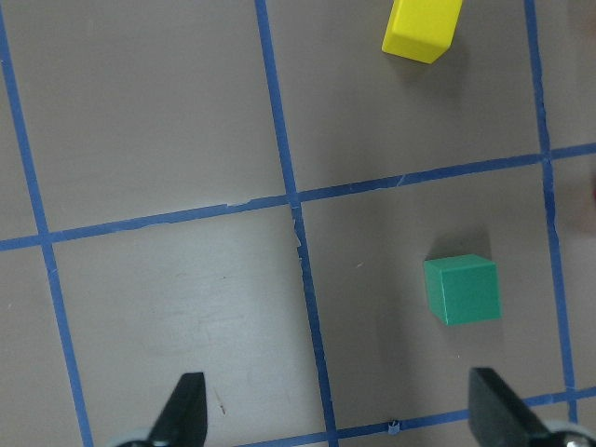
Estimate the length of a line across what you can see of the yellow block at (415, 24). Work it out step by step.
True size ≈ 5.3 cm
Edge pixels: (389, 18), (453, 34)
Apparent size = √((453 − 389)² + (34 − 18)²) = 66 px
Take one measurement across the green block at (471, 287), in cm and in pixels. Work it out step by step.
True size ≈ 6.3 cm
Edge pixels: (427, 294), (498, 284)
Apparent size = √((498 − 427)² + (294 − 284)²) = 72 px
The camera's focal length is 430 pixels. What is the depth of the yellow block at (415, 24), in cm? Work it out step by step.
Distance = focal length × true size / apparent size = 430 × 5.3 / 66 = 34.5 cm
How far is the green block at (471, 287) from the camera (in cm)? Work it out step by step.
Distance = focal length × true size / apparent size = 430 × 6.3 / 72 = 37.6 cm
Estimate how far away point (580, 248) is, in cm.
41.2
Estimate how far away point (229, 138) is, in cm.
40.0
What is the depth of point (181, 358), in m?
0.417
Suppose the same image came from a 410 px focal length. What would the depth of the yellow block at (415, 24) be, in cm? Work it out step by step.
Distance = focal length × true size / apparent size = 410 × 5.3 / 66 = 32.9 cm
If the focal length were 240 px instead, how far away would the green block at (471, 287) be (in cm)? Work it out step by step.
Distance = focal length × true size / apparent size = 240 × 6.3 / 72 = 21.0 cm
